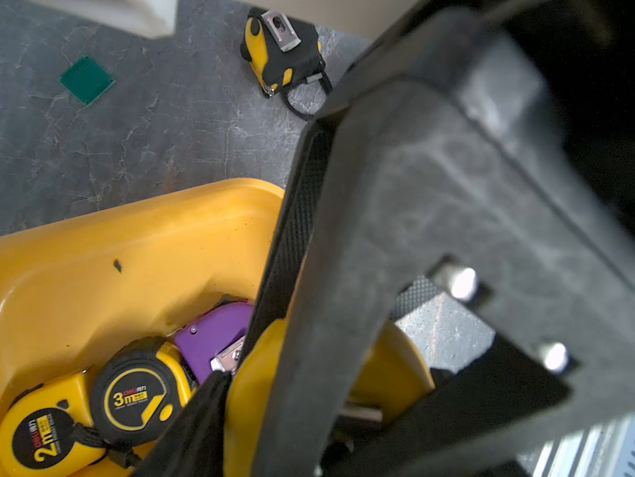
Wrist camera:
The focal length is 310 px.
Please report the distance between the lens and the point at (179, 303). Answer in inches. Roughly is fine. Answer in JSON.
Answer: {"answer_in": 10}
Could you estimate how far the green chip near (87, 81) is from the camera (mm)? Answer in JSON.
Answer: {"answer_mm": 249}
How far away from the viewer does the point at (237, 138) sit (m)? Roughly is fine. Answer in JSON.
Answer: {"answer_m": 0.27}
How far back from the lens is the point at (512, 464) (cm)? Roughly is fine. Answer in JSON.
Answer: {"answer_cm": 6}
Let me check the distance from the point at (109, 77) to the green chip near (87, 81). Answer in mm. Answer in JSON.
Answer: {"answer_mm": 16}
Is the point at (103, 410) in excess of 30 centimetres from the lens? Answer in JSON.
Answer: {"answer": false}
